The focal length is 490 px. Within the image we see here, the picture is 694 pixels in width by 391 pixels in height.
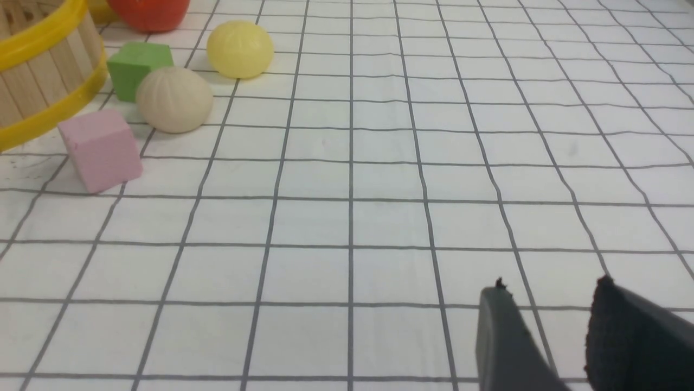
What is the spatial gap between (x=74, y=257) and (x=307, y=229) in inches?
5.09

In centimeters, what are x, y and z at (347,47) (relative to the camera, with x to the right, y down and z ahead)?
(-0.9, -14.8, 46.5)

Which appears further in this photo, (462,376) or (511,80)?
(511,80)

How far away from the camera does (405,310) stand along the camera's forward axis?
25.6 cm

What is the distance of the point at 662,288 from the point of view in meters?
0.271

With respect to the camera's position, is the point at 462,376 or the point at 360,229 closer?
the point at 462,376

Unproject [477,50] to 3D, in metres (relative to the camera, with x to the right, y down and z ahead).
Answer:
(0.114, -0.146, 0.469)

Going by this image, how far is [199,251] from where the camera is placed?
280 mm

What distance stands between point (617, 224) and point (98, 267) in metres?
0.305

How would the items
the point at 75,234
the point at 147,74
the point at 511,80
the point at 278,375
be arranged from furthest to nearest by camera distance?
the point at 511,80 → the point at 147,74 → the point at 75,234 → the point at 278,375

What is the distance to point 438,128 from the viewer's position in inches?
14.75

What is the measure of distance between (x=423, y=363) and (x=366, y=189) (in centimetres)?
12.4

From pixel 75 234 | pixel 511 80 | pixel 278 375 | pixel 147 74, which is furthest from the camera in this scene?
pixel 511 80

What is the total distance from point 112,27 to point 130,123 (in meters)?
0.172

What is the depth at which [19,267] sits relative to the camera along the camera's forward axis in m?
0.267

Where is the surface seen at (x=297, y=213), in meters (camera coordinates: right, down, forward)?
(-0.037, 0.005, 0.305)

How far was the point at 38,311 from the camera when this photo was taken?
0.816 feet

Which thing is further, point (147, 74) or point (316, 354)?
point (147, 74)

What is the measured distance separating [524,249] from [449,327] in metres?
0.073

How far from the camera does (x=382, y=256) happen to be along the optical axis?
28.1cm

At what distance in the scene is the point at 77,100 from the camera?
1.225 feet

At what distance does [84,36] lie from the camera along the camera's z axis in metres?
0.374

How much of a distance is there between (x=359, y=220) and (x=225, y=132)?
0.132m
